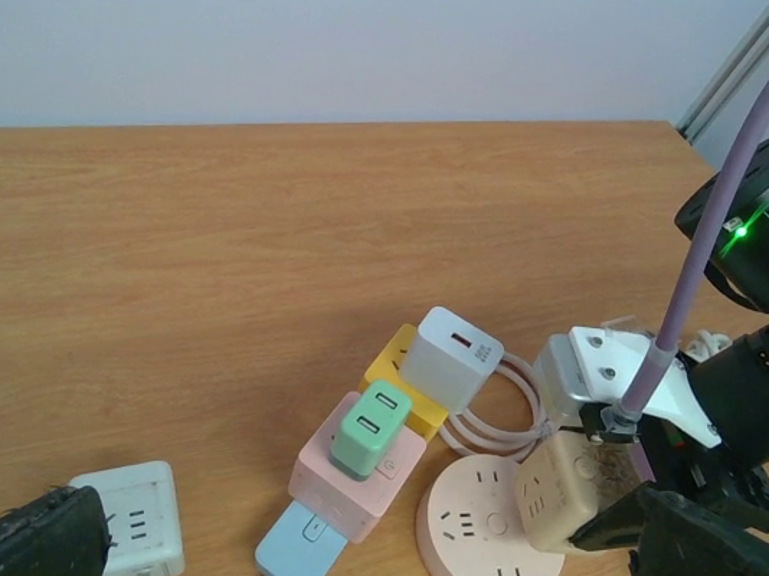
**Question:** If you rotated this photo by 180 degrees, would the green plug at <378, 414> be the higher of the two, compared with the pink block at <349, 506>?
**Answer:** No

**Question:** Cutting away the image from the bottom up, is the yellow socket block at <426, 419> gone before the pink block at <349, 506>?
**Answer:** No

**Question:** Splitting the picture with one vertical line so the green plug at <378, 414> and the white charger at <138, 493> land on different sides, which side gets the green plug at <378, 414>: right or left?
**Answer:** Right

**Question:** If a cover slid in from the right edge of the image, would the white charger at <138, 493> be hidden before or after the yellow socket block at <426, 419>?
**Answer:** After

